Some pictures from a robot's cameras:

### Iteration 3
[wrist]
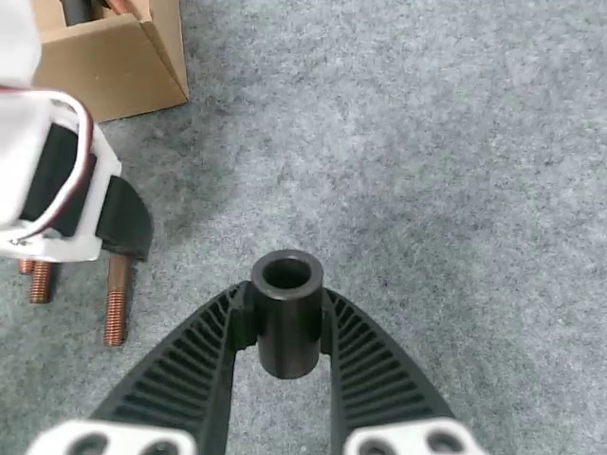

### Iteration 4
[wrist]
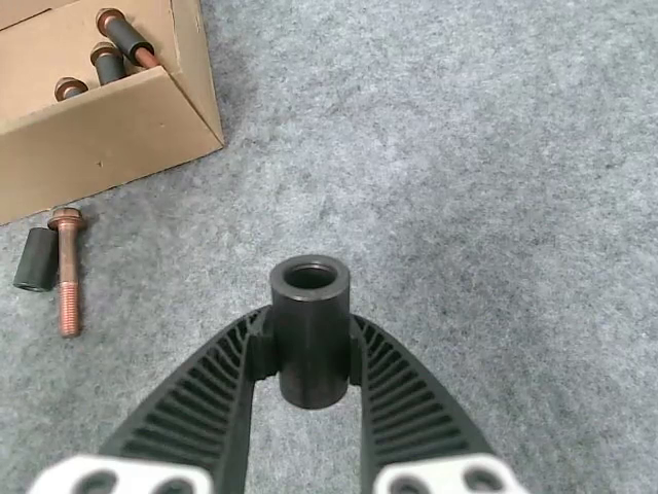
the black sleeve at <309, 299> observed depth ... 99mm
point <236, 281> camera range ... 249mm
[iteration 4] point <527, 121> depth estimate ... 252mm
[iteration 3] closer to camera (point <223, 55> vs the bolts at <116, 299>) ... the bolts at <116, 299>
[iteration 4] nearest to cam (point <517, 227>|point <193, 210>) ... point <517, 227>
